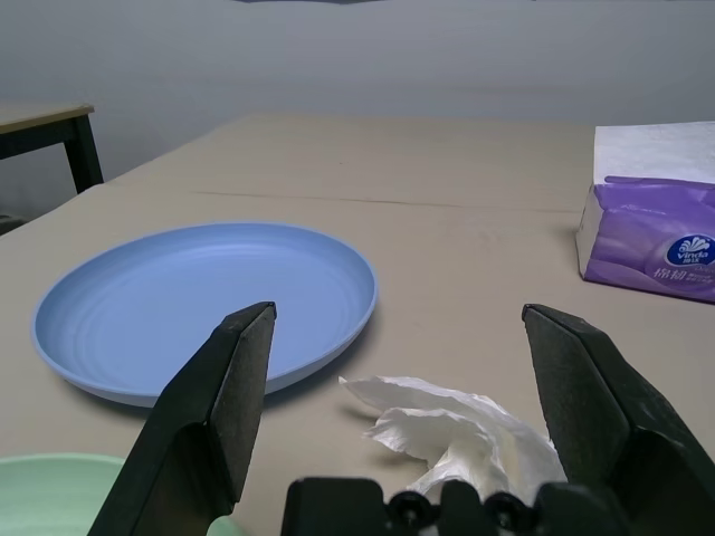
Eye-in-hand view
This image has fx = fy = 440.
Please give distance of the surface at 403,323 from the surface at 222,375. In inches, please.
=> 7.8 in.
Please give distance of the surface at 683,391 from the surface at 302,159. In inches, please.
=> 21.2 in.
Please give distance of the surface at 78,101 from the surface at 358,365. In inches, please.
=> 67.0 in.
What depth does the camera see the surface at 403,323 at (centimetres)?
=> 27.4 cm.
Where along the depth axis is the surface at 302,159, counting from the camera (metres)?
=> 0.644 m.
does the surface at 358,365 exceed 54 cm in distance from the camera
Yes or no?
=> No.
